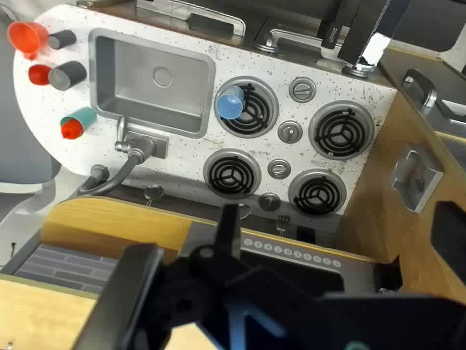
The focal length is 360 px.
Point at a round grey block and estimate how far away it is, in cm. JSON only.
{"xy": [69, 73], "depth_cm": 66.5}
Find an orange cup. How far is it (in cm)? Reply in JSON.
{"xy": [28, 35], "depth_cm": 65.6}
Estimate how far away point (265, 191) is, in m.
0.830
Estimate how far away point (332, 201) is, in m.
0.827
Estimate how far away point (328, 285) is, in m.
0.502
